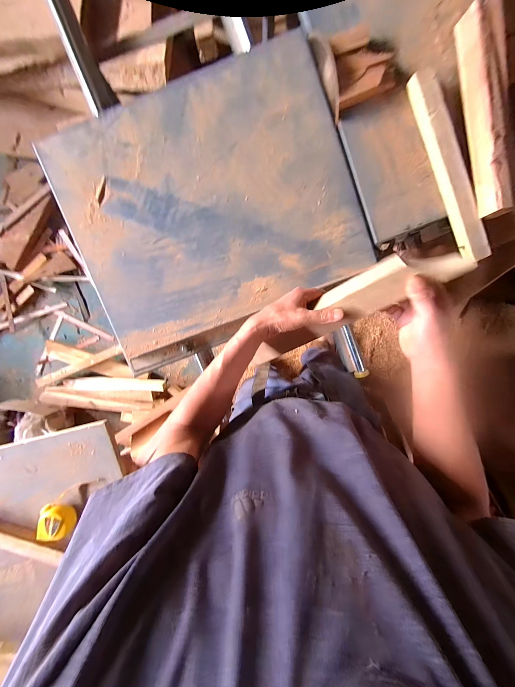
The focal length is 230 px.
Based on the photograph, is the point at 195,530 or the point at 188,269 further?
the point at 188,269

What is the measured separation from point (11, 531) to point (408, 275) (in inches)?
42.40

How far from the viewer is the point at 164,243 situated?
0.60 meters

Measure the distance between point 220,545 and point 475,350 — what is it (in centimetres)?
164.0

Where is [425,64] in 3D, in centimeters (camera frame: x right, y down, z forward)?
(41.2, -68.5, 57.1)

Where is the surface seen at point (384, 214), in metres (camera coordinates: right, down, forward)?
(0.325, -0.331, 0.595)

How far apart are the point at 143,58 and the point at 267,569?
1.66m

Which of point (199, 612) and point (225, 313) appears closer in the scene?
point (199, 612)

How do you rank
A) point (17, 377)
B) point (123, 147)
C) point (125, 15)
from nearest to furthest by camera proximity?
point (123, 147), point (125, 15), point (17, 377)

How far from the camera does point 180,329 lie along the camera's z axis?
24.61 inches

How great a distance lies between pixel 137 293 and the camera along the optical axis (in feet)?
2.01

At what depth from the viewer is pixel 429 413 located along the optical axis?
35.7 cm

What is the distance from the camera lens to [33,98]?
1109 millimetres

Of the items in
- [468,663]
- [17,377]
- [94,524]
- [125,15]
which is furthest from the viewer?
[17,377]

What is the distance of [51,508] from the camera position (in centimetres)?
57.7

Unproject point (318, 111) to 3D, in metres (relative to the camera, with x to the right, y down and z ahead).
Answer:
(0.149, -0.567, 0.571)

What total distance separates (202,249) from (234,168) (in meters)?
0.22

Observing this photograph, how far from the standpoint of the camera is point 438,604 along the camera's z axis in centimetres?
15.4

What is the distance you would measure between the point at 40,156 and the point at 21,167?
3.696ft

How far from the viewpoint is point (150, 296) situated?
2.015ft

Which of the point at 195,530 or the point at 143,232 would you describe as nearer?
the point at 195,530

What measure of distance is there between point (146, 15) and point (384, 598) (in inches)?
70.03

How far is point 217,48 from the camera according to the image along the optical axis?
35.88 inches
